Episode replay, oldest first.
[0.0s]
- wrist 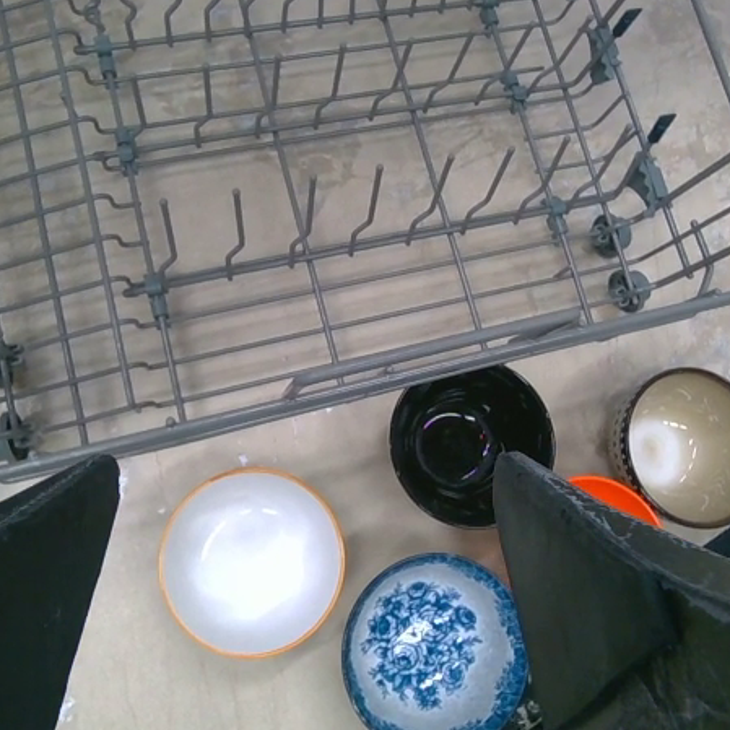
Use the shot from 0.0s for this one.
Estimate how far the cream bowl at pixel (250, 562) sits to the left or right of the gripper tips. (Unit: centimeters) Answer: Maybe 5 centimeters left.
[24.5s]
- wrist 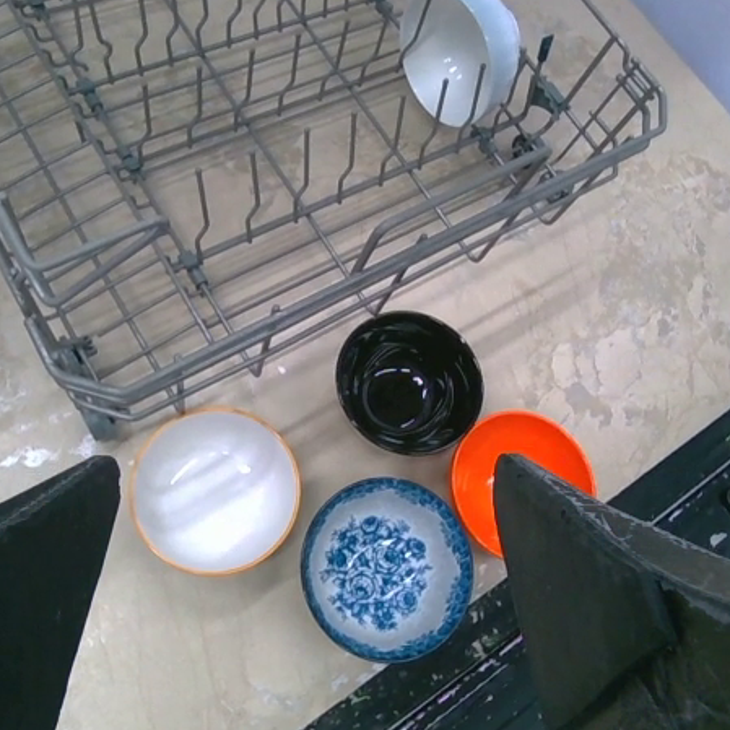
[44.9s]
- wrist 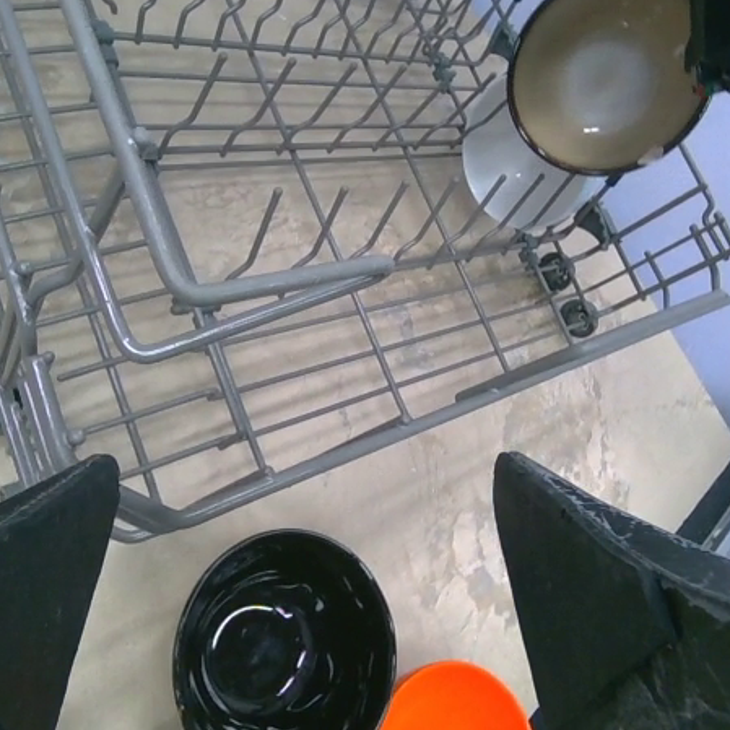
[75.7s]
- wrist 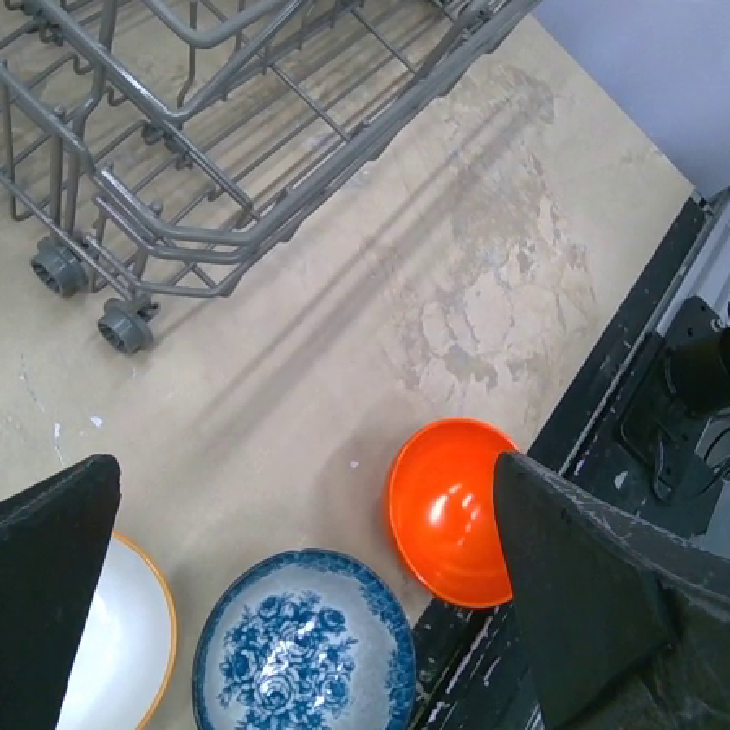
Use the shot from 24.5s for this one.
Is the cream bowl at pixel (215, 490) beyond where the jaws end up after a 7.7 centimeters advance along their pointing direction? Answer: yes
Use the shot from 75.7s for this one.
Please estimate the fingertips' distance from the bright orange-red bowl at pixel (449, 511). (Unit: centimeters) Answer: The fingertips are 29 centimeters from the bright orange-red bowl at pixel (449, 511).
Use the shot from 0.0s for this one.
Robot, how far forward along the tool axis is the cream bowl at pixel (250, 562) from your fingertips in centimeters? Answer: About 11 centimeters along the axis.
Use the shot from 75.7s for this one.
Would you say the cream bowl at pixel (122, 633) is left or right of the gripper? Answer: I'd say left.
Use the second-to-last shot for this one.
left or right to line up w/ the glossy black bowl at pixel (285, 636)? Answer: Should be left.
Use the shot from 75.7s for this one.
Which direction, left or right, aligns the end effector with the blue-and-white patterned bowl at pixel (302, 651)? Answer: Left for the blue-and-white patterned bowl at pixel (302, 651).
